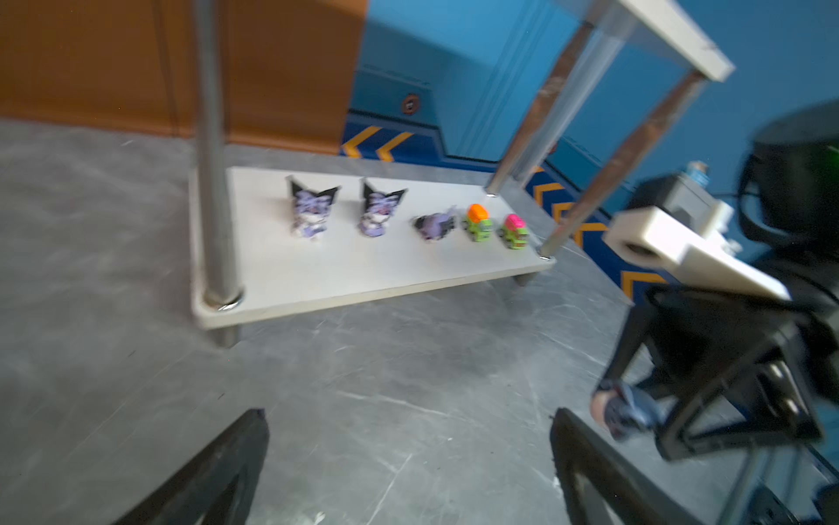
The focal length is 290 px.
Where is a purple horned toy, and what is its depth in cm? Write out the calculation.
Pixel: (435, 225)
Edge pixels: (418, 231), (454, 220)
Span in pixels = √((454 − 418)² + (231 − 220)²) = 38 px
True span ≈ 5.0 cm
Distance from the camera = focal length × true span / span in pixels = 290 × 5.0 / 38 = 38.2 cm
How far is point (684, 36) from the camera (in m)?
0.240
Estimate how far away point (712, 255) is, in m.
0.167
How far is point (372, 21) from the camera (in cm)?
49.1
